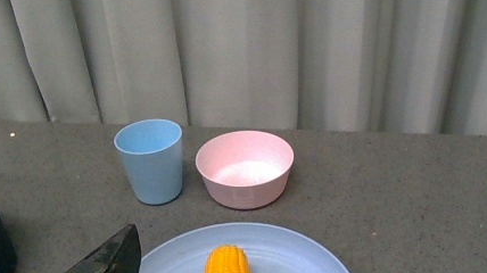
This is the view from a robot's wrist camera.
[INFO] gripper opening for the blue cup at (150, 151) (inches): 2.6
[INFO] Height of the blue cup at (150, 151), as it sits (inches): 3.3
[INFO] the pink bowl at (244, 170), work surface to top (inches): 1.7
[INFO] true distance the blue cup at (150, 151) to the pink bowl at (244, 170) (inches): 5.6
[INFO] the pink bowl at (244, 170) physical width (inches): 4.4
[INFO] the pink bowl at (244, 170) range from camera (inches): 23.7
